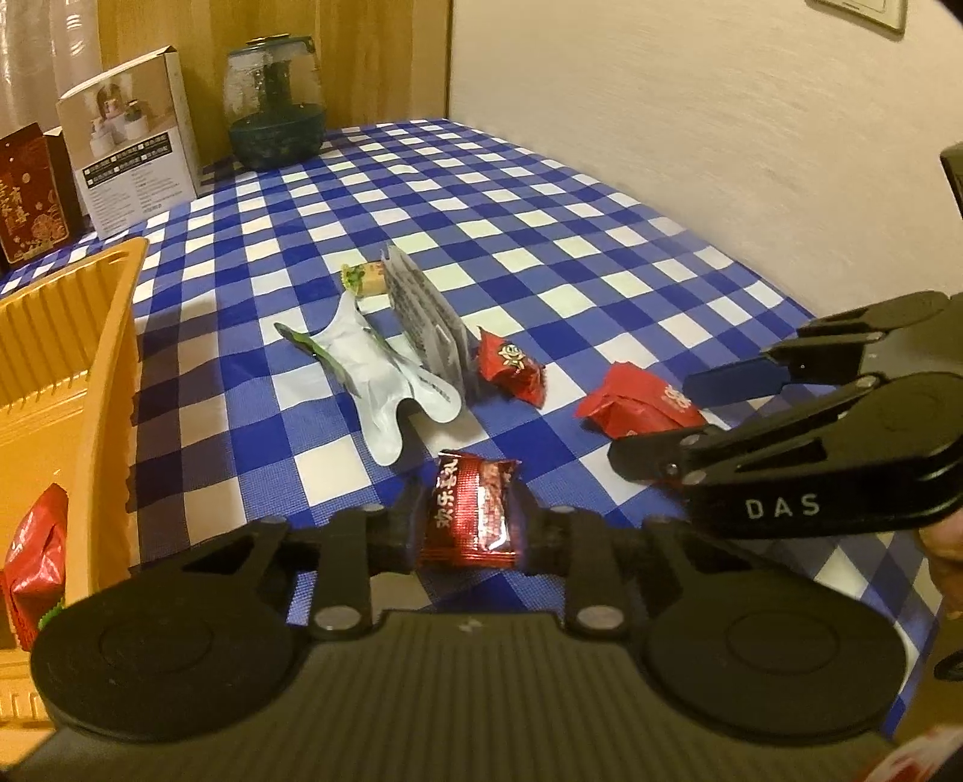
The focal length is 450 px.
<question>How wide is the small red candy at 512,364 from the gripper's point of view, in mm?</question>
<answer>20 millimetres</answer>
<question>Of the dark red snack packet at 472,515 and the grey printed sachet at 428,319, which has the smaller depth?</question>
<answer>the dark red snack packet</answer>
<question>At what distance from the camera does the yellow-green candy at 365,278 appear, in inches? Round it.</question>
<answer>11 inches</answer>
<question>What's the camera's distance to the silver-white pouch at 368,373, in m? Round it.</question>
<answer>0.19 metres</answer>
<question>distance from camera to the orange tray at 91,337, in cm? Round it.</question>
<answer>21 centimetres</answer>
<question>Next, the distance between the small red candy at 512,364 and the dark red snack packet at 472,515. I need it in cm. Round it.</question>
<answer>7 centimetres</answer>
